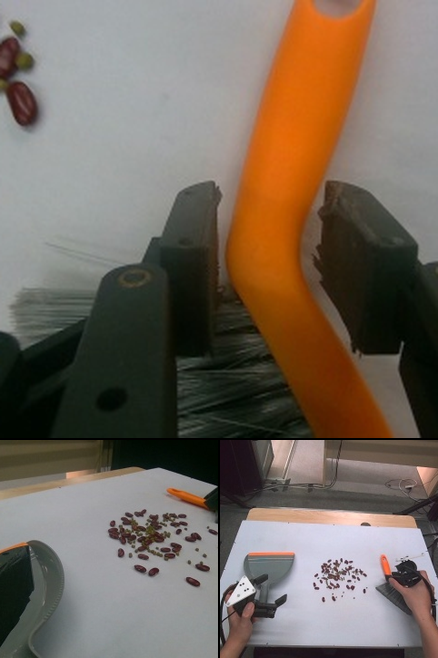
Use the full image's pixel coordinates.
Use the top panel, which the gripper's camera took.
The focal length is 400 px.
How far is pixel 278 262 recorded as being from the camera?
91mm

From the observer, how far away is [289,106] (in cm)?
10.8

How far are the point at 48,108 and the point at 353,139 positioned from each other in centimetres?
9.9

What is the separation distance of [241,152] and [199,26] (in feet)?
0.156

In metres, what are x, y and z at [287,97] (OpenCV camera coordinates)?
(0.019, -0.034, 0.109)

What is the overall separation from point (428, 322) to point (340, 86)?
0.236 ft

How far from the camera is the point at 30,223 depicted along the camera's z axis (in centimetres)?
12.5

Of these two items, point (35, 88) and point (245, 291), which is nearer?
point (245, 291)

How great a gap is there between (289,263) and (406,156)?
5.7cm

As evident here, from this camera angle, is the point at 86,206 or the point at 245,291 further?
the point at 86,206

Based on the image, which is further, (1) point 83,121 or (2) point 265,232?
(1) point 83,121

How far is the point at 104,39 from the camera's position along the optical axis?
5.38 inches

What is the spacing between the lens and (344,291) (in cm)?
8.2

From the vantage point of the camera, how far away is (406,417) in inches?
4.03

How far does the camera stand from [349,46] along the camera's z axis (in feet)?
0.361

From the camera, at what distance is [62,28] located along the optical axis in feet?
0.457

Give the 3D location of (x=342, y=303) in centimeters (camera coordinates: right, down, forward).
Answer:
(2.6, 1.8, 8.3)
